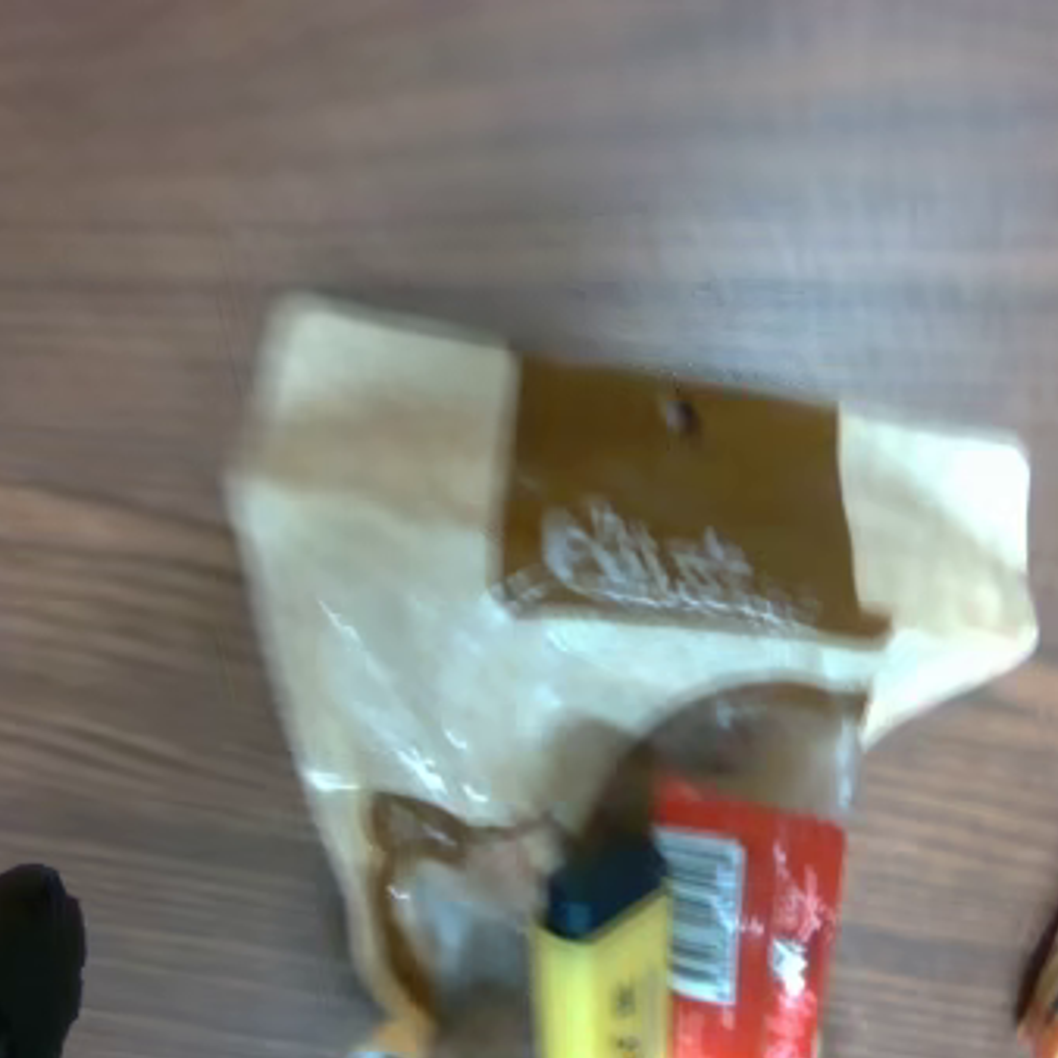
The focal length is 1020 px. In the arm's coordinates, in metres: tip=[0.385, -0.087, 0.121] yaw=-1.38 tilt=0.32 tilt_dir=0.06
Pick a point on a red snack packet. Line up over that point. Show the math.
Red snack packet: pixel (752, 856)
Spot straight below the gripper: (596, 689)
Gap right in the picture ≈ 0.028 m
Gap up in the picture ≈ -0.029 m
Picture right, in the arm's axes = (cos(yaw), sin(yaw)) = (cos(-1.38), sin(-1.38)) = (0.190, -0.982)
Picture up, in the arm's axes = (-sin(yaw), cos(yaw)) = (0.982, 0.190)
Move = gap right × picture right + gap up × picture up = 0.028 × (0.190, -0.982) + (-0.029) × (0.982, 0.190) = (-0.023, -0.033) m
Target = tip + move = (0.385, -0.087) + (-0.023, -0.033) = (0.362, -0.120) m
Length of the move = √((-0.023)² + (-0.033)²) = 0.040 m
Lined up before the move (within 0.02 m)? 0.040 ≥ 0.02, so no
